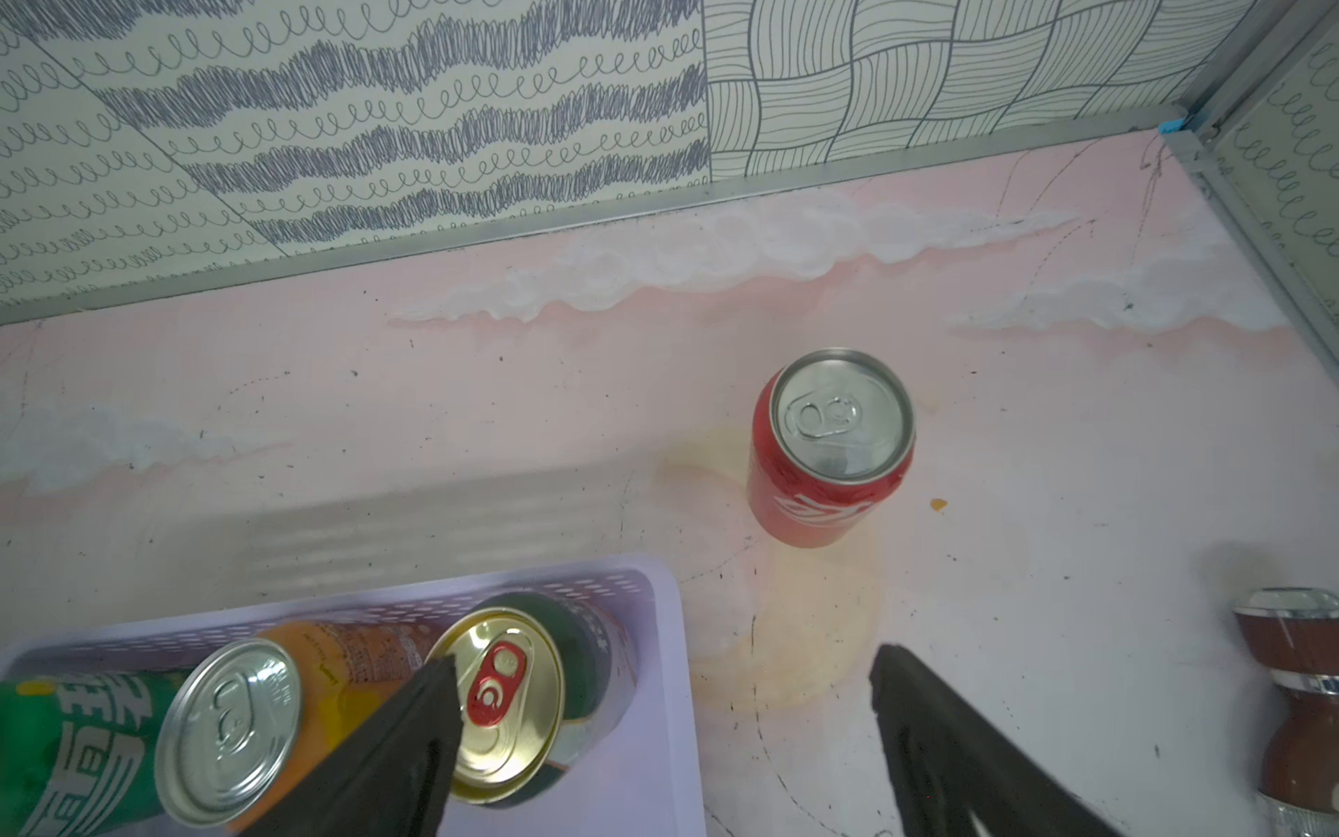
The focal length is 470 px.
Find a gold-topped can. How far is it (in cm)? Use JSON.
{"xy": [546, 658], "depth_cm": 16.2}
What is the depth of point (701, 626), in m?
0.266
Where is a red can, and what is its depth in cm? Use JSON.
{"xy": [834, 420], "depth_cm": 18.4}
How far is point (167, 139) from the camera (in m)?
0.348
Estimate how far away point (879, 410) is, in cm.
18.3
